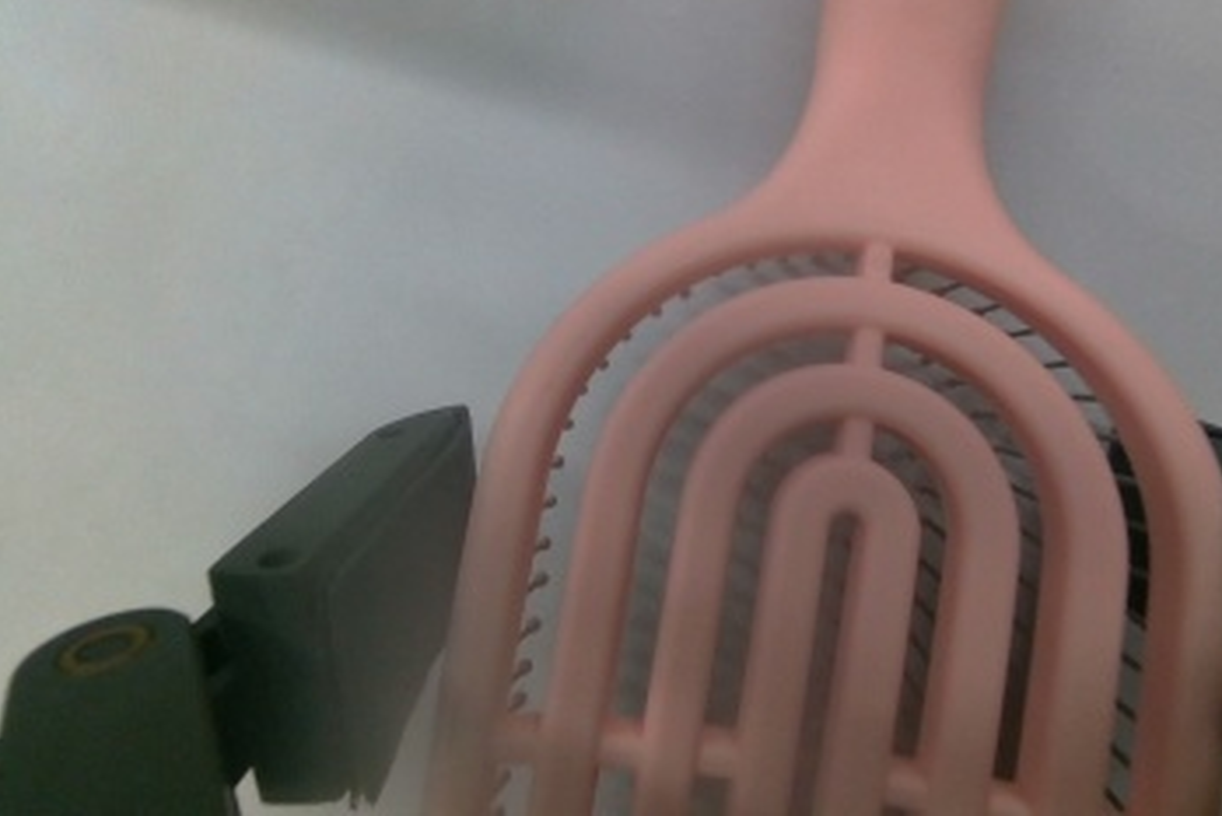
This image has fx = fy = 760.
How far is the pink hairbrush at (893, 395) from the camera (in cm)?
6.9
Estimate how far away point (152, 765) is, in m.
0.048
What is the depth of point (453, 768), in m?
0.066
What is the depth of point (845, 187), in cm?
8.4
